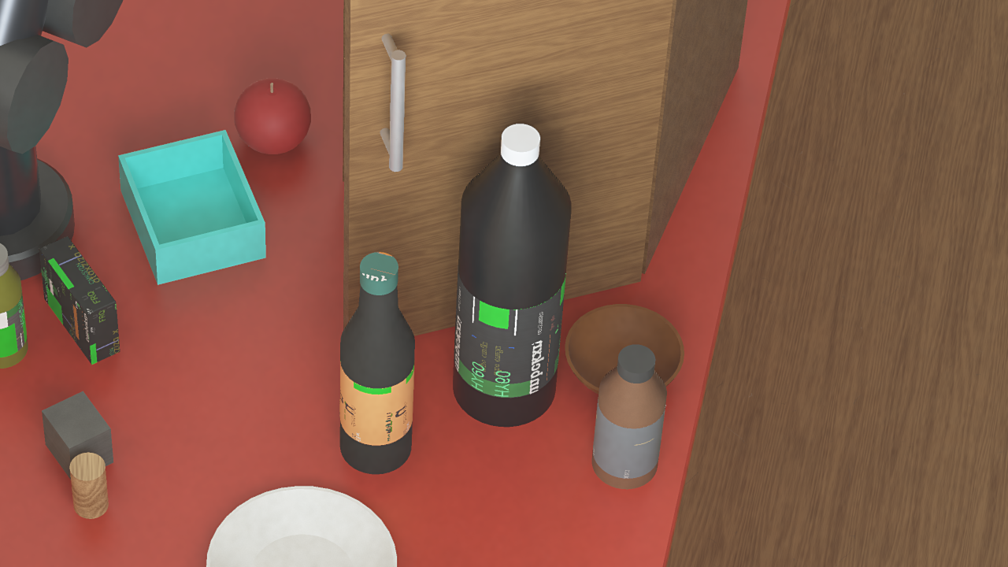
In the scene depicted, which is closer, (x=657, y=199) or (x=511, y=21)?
(x=511, y=21)

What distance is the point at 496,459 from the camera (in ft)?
8.86

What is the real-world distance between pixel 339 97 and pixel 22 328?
0.41 metres

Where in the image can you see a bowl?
(617, 331)

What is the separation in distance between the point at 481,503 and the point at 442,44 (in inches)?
15.78

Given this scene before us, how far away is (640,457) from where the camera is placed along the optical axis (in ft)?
8.71

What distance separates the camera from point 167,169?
9.415 ft

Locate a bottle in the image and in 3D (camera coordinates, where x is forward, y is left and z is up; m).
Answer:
[510, 285], at (2.581, -0.005, -0.002)

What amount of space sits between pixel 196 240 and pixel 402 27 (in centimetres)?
38.7

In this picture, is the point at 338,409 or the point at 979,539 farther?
the point at 979,539

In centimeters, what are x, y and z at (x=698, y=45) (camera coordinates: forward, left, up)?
(275.1, -16.6, 20.3)

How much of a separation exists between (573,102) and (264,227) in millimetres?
336

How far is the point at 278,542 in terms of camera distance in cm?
263.2

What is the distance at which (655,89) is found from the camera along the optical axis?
263.9 centimetres

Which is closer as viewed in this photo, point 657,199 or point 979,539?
point 657,199

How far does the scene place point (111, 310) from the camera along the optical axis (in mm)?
2711

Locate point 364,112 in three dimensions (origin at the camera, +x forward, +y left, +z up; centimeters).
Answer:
(254.1, 11.0, 13.4)

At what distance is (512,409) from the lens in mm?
2705

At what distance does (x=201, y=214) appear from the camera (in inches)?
112.50
